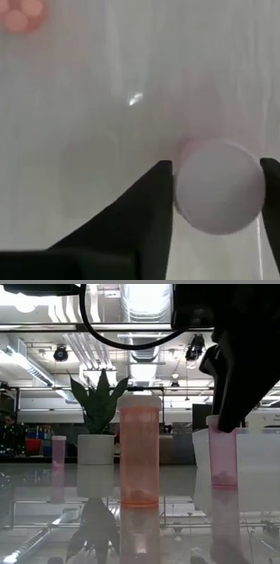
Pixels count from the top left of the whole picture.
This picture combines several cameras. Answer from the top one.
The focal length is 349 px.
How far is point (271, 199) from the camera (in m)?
0.094
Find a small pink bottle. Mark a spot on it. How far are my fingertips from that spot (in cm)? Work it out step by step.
Where the fingertips would meet: at (223, 178), depth: about 10.9 cm
Small pink bottle: at (218, 188), depth: about 9.6 cm
Ahead = object depth - fingertip depth = 9.6 - 10.9 = -1.3 cm
Right of the fingertips: about -0.3 cm
Down from the fingertips: about 0.0 cm
Distance = sqrt(ahead^2 + right^2 + down^2) = sqrt((-1.3)^2 + (-0.3)^2 + 0.0^2) = 1.3 cm
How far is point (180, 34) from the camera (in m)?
0.156
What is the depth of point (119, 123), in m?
0.155
